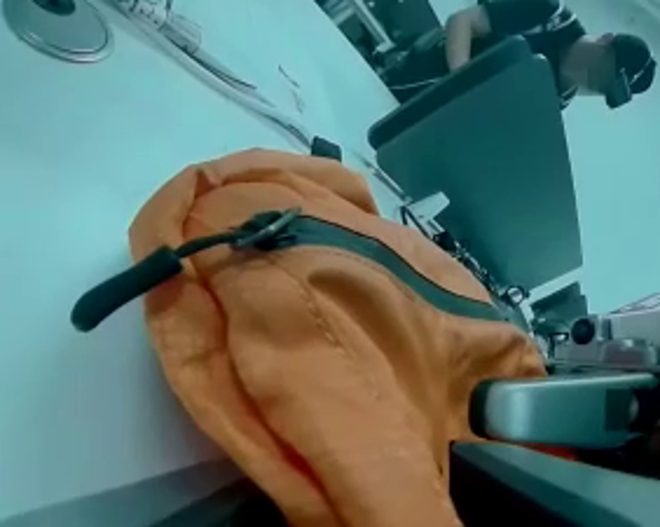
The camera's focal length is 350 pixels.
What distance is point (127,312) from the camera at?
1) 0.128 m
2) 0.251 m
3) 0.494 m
1
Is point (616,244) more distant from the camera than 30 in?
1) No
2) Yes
2
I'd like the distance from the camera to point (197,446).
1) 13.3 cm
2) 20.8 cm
1
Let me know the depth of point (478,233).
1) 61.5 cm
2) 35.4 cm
1
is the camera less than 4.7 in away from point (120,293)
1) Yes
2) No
1
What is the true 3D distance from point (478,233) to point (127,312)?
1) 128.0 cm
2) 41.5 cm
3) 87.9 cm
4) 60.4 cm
4
